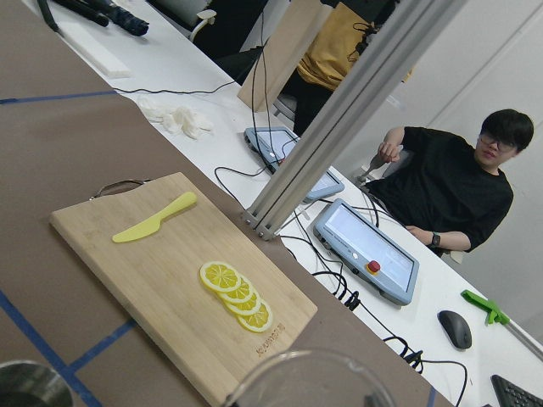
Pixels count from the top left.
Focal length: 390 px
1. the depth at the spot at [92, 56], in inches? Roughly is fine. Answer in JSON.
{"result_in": 39}
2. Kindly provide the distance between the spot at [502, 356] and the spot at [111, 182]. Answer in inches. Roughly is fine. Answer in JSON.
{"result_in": 42}
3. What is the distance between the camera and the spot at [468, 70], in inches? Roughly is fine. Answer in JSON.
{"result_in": 84}
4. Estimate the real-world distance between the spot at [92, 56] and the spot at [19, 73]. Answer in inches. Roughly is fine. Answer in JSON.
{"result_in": 14}
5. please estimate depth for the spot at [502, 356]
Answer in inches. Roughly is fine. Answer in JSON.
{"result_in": 41}
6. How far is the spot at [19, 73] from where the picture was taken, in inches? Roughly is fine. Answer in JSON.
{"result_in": 26}
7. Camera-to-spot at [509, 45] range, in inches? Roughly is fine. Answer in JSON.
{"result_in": 79}
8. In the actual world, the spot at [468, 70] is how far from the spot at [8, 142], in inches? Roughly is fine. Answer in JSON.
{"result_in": 87}
